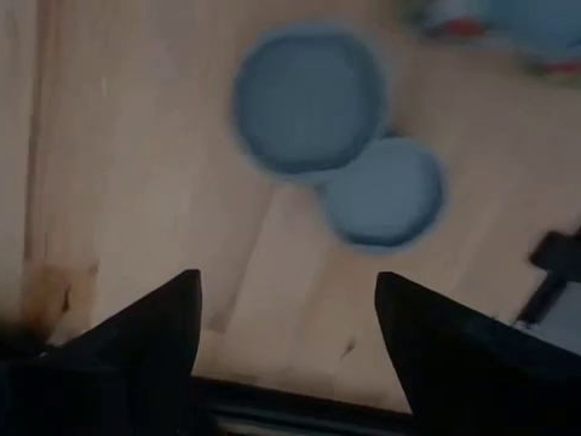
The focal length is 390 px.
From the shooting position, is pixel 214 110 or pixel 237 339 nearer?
pixel 214 110

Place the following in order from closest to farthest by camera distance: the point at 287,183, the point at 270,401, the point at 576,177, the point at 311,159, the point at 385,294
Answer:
the point at 385,294
the point at 311,159
the point at 287,183
the point at 576,177
the point at 270,401

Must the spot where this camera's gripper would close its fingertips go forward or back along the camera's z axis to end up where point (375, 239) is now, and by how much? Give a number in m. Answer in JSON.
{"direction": "forward", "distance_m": 0.113}

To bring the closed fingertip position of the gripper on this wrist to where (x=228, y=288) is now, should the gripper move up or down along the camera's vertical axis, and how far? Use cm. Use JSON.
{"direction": "down", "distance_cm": 2.6}

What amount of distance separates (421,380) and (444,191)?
145 mm

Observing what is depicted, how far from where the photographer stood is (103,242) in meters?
0.23

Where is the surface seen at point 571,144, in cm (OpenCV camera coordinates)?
(16.8, -4.4, 24.7)

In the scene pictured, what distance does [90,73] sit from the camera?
18.9 cm

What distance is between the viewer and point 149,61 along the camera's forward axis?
0.629 feet

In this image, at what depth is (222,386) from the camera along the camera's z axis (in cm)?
28.4

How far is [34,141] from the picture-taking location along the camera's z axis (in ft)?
0.65

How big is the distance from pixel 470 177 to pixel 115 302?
0.777ft

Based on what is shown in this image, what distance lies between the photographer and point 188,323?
0.286 ft

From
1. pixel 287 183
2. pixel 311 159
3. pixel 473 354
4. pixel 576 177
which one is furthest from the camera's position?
pixel 576 177

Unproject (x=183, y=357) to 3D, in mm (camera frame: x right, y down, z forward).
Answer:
(-24, 31, 84)

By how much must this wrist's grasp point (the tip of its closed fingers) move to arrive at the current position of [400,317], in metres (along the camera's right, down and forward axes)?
(0.024, 0.003, -0.017)

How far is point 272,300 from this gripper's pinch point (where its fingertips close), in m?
0.16

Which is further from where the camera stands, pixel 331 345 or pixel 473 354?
pixel 331 345

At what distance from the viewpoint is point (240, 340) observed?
0.27 meters

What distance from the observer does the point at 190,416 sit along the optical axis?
0.851 ft

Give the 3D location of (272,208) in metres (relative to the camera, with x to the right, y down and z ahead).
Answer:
(-0.011, -0.005, 0.235)

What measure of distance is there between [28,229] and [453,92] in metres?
0.26

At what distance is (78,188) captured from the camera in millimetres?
213

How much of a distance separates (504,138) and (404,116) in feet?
0.21

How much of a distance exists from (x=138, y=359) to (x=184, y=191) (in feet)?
0.56

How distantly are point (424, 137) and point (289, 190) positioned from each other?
0.08 m
